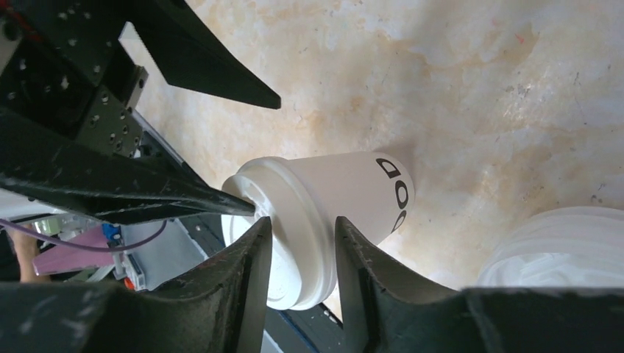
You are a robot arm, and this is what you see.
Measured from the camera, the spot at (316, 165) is 7 inches away.
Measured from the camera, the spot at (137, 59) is 22 inches away.
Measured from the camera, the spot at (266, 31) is 12 inches away.
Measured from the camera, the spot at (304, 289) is 6 inches away.
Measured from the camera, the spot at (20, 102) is 5 inches away.
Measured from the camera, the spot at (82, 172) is 5 inches away.
